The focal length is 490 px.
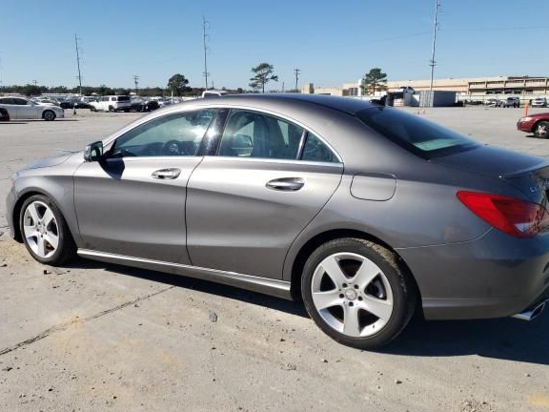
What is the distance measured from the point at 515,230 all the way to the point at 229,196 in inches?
71.7

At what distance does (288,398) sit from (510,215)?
62.2 inches

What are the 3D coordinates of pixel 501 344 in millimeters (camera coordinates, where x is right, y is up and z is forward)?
(1487, -907, 3151)

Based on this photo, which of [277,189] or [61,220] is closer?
[277,189]

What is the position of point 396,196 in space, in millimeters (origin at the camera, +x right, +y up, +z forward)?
(716, 53, 2835)

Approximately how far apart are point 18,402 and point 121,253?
1.61 metres

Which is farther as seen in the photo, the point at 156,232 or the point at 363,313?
the point at 156,232

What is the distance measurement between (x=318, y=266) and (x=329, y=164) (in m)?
0.66

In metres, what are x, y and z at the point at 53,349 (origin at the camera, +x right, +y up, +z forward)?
(-1.40, -0.91, 3.13)

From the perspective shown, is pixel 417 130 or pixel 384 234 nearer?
pixel 384 234

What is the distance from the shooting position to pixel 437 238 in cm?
272

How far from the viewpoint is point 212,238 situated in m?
3.55

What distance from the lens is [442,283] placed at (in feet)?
9.12

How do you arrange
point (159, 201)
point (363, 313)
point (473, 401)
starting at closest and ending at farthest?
point (473, 401) → point (363, 313) → point (159, 201)

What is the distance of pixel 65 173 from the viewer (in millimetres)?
4281

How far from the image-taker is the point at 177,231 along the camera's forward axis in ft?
12.2

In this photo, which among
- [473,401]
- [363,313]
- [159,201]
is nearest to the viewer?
[473,401]

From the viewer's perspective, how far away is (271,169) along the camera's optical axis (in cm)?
331

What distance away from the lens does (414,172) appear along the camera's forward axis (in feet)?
9.40

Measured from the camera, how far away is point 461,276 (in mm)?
2725

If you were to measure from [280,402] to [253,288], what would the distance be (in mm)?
1030

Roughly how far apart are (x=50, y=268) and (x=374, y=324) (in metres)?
3.07

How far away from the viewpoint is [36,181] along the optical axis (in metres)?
4.44
